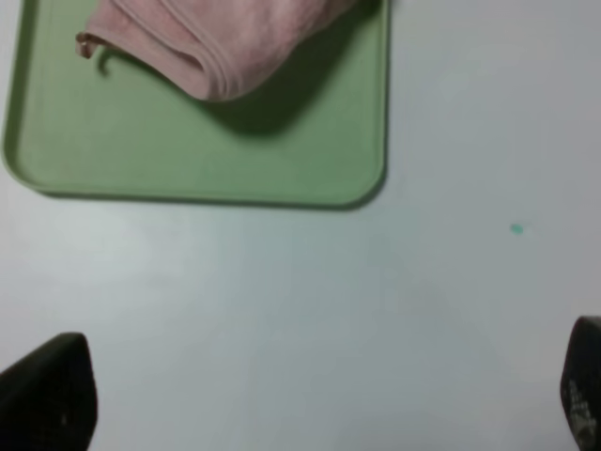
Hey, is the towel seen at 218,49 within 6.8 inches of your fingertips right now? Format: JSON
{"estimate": false}

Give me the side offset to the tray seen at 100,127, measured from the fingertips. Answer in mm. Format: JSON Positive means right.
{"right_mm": -146}

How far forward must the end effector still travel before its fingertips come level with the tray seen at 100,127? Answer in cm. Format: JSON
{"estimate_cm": 30.0}

